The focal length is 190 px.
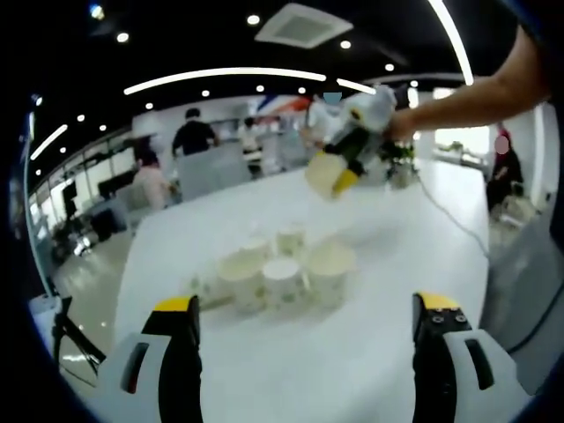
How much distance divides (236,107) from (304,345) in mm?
5352

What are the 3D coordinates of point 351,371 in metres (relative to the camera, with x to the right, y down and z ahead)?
(0.062, 0.189, 0.165)

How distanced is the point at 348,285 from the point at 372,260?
0.090 metres

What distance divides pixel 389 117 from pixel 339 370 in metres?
0.371

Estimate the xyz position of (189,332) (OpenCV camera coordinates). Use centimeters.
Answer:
(-5.3, 5.5, 6.5)

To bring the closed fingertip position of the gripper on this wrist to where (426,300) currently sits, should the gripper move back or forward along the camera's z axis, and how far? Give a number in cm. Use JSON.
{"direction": "back", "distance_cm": 4.2}

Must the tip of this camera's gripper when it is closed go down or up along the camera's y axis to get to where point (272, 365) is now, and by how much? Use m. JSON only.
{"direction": "down", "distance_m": 0.140}

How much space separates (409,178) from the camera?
2.491 ft

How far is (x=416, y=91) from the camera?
360.5cm

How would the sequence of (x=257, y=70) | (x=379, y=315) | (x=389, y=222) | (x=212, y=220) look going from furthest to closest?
(x=257, y=70), (x=212, y=220), (x=389, y=222), (x=379, y=315)

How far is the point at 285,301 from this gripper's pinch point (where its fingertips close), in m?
0.139

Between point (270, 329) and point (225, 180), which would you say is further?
point (225, 180)

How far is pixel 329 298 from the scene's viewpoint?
253mm

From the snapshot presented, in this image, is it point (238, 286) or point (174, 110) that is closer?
point (238, 286)

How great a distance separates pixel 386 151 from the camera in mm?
290

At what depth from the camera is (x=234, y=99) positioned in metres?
4.113

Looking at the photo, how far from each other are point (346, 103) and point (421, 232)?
0.377 metres

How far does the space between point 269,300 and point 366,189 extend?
0.687 m

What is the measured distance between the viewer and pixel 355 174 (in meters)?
0.302

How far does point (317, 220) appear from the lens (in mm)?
555

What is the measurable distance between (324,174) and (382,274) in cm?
21.5

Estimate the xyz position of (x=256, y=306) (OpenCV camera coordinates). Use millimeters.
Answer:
(-70, 143, 270)

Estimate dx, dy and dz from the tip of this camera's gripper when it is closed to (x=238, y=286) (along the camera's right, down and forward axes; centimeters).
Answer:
(-8.4, 4.8, 11.7)

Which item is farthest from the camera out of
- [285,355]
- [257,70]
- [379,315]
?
[257,70]

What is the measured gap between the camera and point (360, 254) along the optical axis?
0.386m

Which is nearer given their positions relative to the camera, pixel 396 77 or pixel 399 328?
pixel 399 328

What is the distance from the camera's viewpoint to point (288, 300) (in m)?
0.245
